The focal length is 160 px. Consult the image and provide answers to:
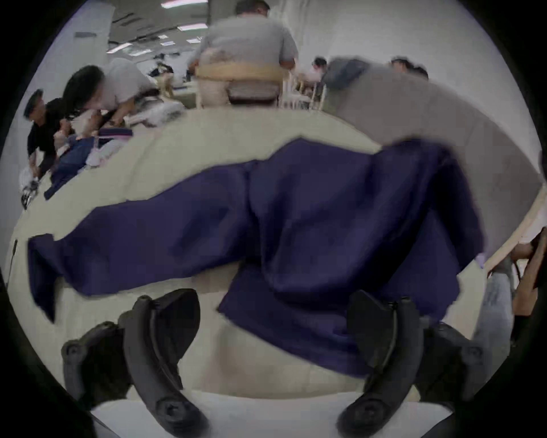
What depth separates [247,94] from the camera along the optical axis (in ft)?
2.30

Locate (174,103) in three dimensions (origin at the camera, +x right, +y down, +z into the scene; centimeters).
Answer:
(-37.6, -43.8, 43.2)

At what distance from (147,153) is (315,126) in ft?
1.53

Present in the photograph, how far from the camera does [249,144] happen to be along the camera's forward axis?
298 mm

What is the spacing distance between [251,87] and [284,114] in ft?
1.27

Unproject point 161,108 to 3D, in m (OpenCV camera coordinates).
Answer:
(-0.402, -0.400, 0.399)

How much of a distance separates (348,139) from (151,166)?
0.50 meters

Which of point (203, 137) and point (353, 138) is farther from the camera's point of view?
point (353, 138)

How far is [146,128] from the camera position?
0.36 meters

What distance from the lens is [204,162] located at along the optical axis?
242 mm

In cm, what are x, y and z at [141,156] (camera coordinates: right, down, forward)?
(-27.4, -13.1, 24.7)

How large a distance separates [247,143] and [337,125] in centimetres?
40.6

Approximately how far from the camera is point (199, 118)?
16.21 inches

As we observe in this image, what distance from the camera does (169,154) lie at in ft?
0.83

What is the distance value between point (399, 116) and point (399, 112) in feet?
0.05

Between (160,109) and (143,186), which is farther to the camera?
(160,109)

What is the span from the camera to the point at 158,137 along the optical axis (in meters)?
0.31

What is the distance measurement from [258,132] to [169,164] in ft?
0.71

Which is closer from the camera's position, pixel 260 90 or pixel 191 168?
pixel 191 168

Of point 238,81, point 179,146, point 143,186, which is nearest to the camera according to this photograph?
point 143,186

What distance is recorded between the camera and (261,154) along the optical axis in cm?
27.5

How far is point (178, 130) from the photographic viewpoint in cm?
33.9

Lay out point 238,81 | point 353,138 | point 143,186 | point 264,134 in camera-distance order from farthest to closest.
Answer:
point 238,81
point 353,138
point 264,134
point 143,186
